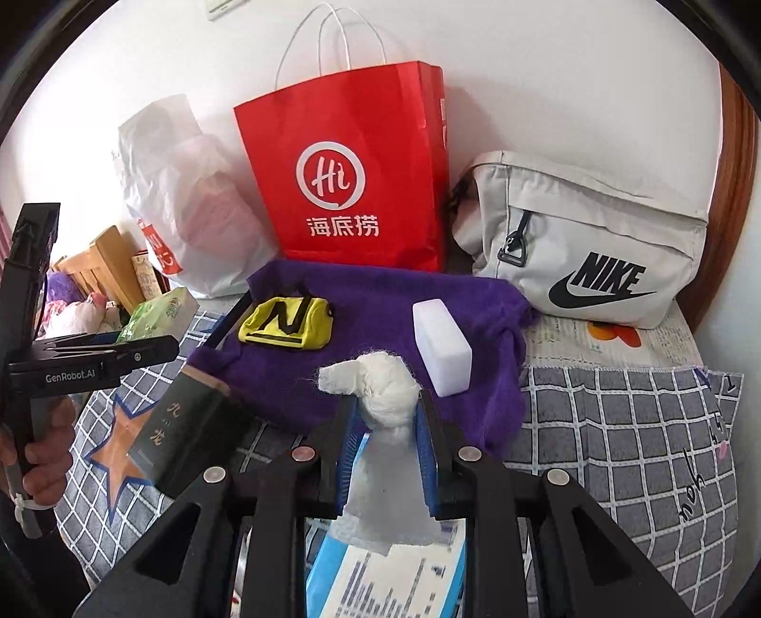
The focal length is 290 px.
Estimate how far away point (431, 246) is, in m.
0.328
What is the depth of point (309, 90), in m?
0.223
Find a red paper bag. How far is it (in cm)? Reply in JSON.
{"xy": [347, 153], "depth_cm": 26.8}
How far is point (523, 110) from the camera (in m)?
0.274
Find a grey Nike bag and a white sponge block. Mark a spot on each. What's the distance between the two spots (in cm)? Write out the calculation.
Grey Nike bag: at (590, 245), depth ≈ 24.3 cm
White sponge block: at (442, 344), depth ≈ 23.8 cm
Offset across the image ≈ 19.3 cm
Depth offset = 24.3 - 23.8 = 0.5 cm
Distance = √(offset across the image² + depth offset²) = √(19.3² + 0.5²) = 19.3 cm
